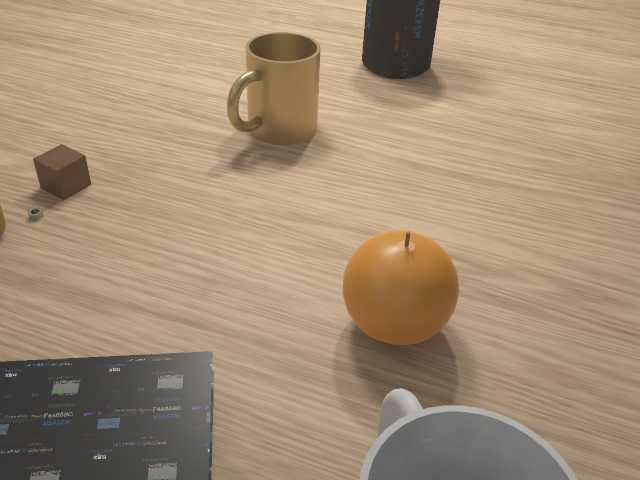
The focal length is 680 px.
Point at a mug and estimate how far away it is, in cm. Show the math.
Position in the image: (278, 88)
Edge pixels: (271, 143), (275, 32)
Size in the image = √((275 − 271)² + (143 − 32)²) = 111 px
Physical size ≈ 10.2 cm
Depth = focal length × physical size ÷ size in the image = 680 × 10.2 ÷ 111 = 62.5 cm
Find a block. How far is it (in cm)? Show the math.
Position in the image: (62, 171)
Edge pixels: (39, 183), (85, 161)
Size in the image = √((85 − 39)² + (183 − 161)²) = 51 px
Physical size ≈ 4.2 cm
Depth = focal length × physical size ÷ size in the image = 680 × 4.2 ÷ 51 = 56.0 cm
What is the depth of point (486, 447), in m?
0.281
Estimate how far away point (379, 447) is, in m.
0.257
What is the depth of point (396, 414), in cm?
31.3
